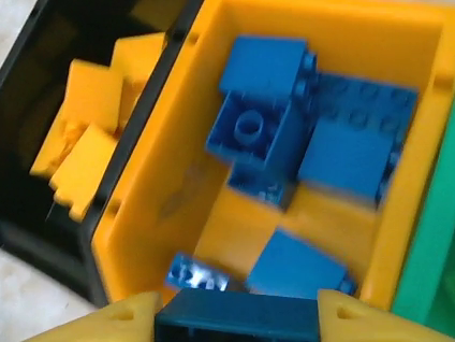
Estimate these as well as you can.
Q1. Along the line the hand is pointing, how far ahead of the fingertips does the orange bin at (148, 216) lie, in inches?
A1. 4.0 in.

Q2. Is the orange bin at (148, 216) on the gripper's line, within 1 in?
A2. Nope.

Q3. How far does the TCP still need to travel forward to reach the level of the black bin at (9, 184), in inches?
A3. 6.6 in.

Q4. Looking down from my wrist, is the black bin at (9, 184) off to my left?
A4. Yep.

Q5. In which lateral direction, left or right, does the green bin at (427, 239) sit relative to the gripper?
A5. Right.

Q6. what's the side-to-side gap from the fingers to the dark blue lego at (238, 335)
Answer in inches.
A6. Right 0.1 in.

Q7. Would the gripper still be short of the green bin at (427, 239) after advancing 0.8 in in the direction it points?
A7. Yep.

